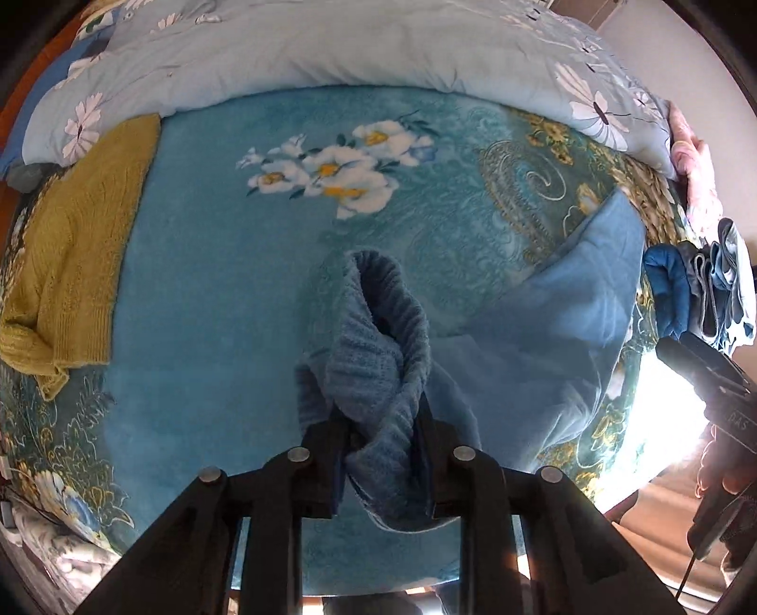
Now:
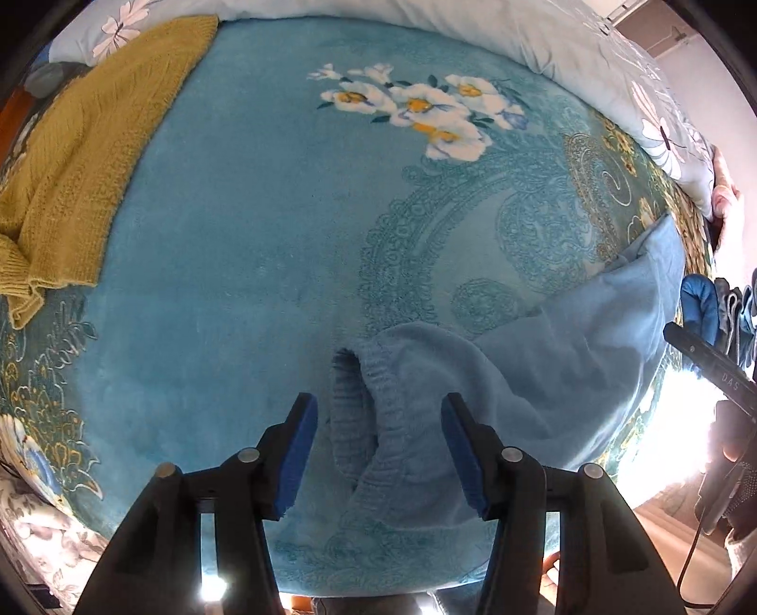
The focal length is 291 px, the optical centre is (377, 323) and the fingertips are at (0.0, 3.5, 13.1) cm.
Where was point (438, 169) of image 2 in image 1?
[348, 227]
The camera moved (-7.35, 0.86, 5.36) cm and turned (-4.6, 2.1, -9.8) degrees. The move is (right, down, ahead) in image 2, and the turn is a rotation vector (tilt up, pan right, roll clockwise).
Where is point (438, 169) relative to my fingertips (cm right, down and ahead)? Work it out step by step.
Match in image 1: (348, 227)
Lens distortion: too large to triangulate
Depth ≈ 22.4 cm
Right of the camera ≈ 5.4 cm
Down from the camera ≈ -13.5 cm
From the fingertips = (right, down, depth) - fingertips = (5.4, -13.5, 22.4) - (0.0, 3.5, 13.1) = (5.4, -17.0, 9.3) cm
Between the fingers? no
